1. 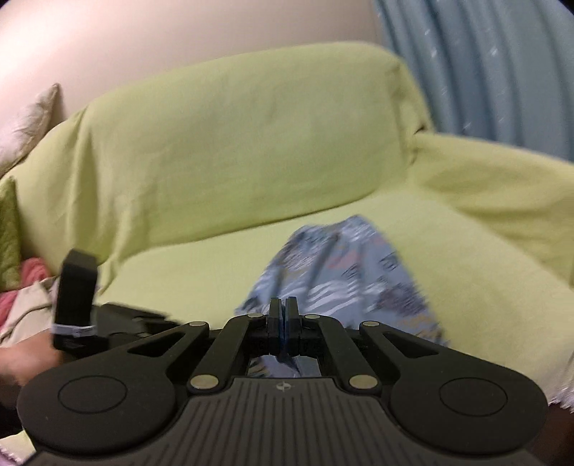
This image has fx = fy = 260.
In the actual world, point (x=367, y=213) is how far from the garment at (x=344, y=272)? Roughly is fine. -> approximately 28 cm
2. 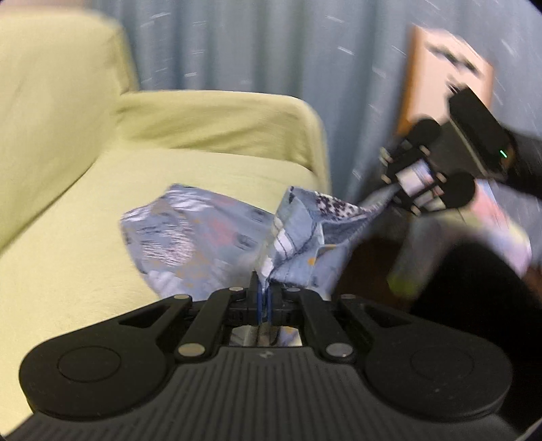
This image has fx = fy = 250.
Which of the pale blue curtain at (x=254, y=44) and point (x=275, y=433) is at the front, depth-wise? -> point (x=275, y=433)
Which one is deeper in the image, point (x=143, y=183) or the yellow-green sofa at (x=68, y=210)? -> point (x=143, y=183)
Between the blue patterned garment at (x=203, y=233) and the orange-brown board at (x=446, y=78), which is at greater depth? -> the orange-brown board
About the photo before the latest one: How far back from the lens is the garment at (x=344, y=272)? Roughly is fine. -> approximately 35 cm
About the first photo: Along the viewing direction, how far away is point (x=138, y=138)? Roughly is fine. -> approximately 54 cm
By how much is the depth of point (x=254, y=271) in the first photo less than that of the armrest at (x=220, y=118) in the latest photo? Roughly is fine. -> 17 cm
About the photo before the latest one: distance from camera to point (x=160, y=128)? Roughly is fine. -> approximately 54 cm
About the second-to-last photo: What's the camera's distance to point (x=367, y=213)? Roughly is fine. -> approximately 59 cm
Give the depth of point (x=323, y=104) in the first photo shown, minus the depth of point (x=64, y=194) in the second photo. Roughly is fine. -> 16 cm
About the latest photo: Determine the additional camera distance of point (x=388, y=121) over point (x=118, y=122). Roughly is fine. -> approximately 15 cm
